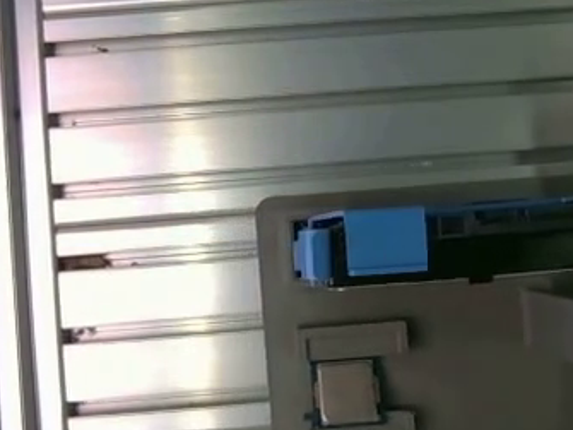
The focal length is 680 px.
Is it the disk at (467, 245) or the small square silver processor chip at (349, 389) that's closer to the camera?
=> disk
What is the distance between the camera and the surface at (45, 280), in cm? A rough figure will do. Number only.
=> 38
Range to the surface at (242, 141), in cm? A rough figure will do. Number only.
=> 38
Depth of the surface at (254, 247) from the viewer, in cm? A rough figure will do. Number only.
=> 38
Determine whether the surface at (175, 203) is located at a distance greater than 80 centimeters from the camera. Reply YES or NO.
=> NO.
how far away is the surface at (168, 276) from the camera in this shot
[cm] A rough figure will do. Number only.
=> 38
